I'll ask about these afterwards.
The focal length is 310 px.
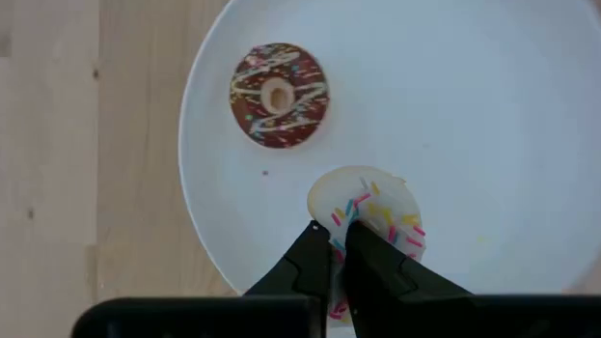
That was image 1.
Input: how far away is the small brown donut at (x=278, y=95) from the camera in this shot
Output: 14.0 cm
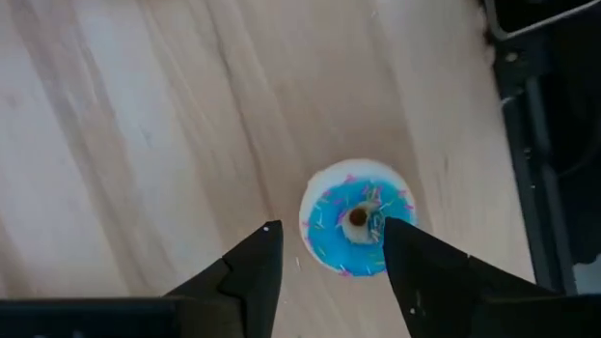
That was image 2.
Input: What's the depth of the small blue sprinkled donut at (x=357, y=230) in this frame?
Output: 12.7 cm
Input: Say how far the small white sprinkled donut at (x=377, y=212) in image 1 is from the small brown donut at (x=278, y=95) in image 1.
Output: 7.0 cm
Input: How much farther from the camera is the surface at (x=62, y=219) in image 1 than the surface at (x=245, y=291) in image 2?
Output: 10.6 cm
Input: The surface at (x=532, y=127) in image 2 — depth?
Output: 14.2 cm
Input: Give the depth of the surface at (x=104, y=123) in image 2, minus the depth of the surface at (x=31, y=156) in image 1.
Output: -3.5 cm
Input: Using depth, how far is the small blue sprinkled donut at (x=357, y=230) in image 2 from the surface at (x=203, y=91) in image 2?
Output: 8.6 cm
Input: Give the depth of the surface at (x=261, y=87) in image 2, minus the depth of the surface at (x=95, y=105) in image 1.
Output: -2.8 cm
